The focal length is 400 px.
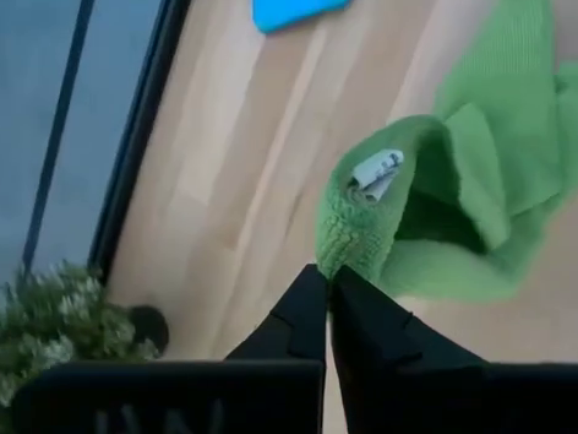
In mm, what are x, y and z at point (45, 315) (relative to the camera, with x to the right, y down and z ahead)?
(-179, 72, 288)

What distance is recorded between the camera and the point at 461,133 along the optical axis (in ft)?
0.920

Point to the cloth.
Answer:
(469, 191)

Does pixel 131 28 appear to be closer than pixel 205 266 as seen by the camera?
No

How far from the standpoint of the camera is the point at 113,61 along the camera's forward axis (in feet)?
5.129

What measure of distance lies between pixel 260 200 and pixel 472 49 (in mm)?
222

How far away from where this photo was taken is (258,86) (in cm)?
38.9

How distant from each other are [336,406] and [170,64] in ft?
1.264

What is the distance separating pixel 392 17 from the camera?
34.0 cm

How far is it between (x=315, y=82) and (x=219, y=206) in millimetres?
153

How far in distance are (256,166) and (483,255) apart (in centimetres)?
22.1

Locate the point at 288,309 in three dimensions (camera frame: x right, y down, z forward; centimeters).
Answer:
(0.0, 1.8, 7.8)

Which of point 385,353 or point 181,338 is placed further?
point 181,338

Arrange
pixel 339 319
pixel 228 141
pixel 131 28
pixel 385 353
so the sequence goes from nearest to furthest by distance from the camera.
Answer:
pixel 385 353 → pixel 339 319 → pixel 228 141 → pixel 131 28

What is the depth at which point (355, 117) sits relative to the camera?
352 mm

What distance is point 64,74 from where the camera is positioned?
65.54 inches

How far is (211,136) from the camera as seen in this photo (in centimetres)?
41.0

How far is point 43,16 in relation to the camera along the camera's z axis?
1713 millimetres
